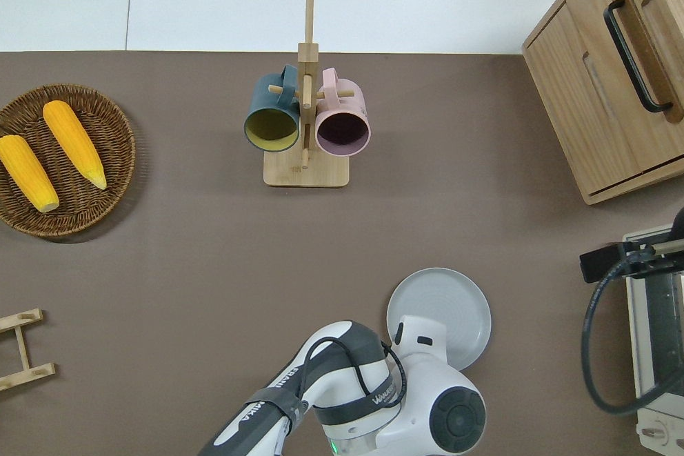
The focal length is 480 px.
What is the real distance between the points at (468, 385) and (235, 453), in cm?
25.9
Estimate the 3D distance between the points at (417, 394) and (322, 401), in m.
0.106
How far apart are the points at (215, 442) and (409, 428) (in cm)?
20.2
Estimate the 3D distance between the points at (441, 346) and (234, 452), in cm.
33.8
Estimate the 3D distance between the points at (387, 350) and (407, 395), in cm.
16.5
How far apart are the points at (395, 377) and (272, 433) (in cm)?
21.8
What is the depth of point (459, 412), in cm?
50.3
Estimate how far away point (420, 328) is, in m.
0.657
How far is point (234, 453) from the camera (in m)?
0.418
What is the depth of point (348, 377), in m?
0.517
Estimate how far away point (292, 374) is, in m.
0.501
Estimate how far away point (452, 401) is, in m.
0.503
